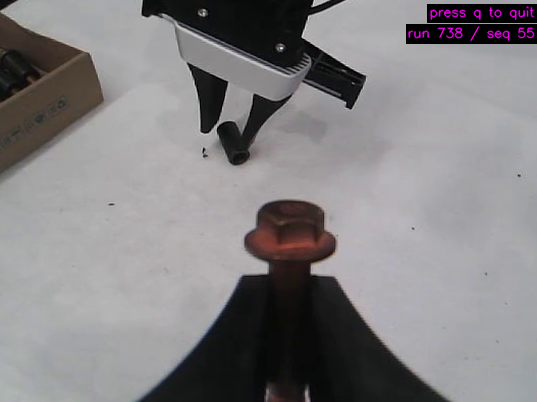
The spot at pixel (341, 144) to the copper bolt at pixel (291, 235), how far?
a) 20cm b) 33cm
b) 33cm
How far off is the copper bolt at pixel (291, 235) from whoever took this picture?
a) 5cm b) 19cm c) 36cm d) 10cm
d) 10cm
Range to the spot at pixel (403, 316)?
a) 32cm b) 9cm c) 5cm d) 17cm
a) 32cm
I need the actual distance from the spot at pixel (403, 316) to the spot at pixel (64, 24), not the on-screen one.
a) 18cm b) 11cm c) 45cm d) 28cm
c) 45cm
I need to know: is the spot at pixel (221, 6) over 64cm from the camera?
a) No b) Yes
a) No
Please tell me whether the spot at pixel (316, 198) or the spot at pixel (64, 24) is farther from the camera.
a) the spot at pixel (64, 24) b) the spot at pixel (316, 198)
a) the spot at pixel (64, 24)
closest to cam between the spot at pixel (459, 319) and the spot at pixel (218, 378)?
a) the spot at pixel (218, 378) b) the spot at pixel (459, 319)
a) the spot at pixel (218, 378)
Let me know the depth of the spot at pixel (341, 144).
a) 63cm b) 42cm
b) 42cm
